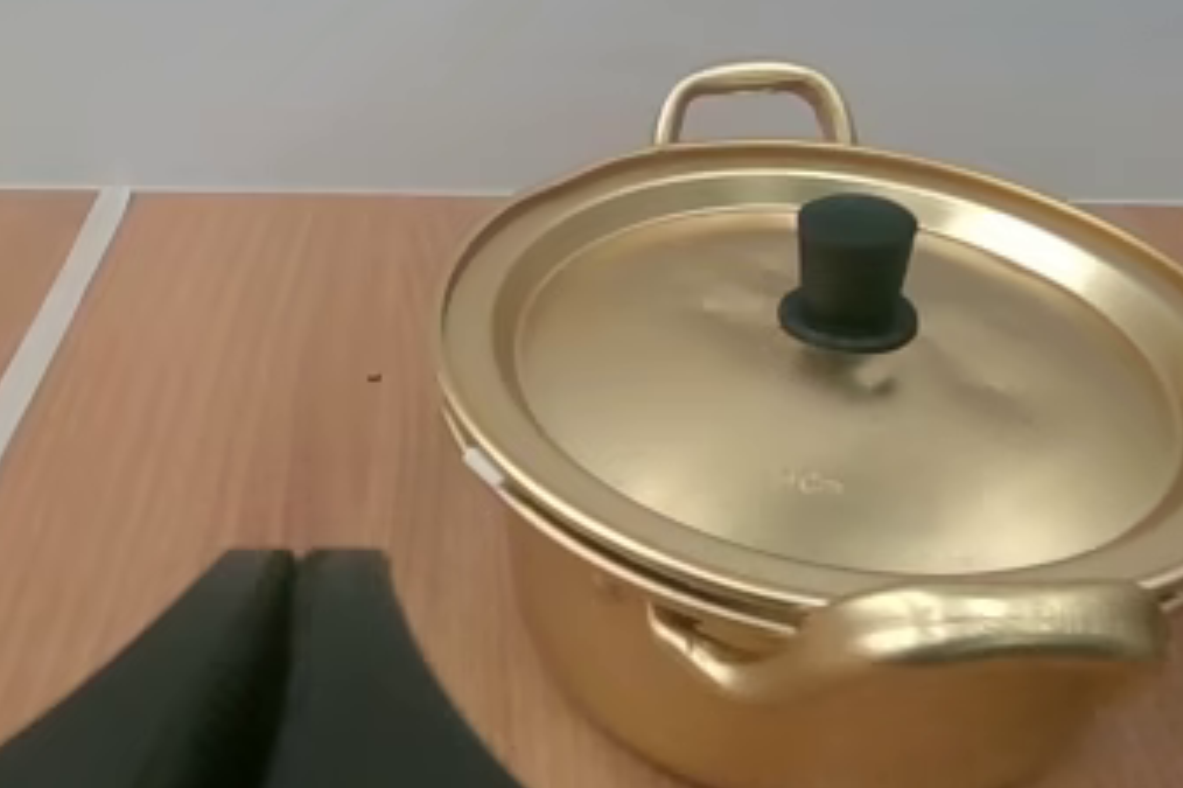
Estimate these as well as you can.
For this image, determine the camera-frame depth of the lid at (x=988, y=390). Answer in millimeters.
~262 millimeters.
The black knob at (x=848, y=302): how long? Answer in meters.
~0.032 meters.
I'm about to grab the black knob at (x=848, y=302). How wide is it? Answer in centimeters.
~2.0 centimeters.
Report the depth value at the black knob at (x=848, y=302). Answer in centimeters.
~26.9 centimeters.
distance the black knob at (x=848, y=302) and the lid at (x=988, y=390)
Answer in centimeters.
~3.1 centimeters.
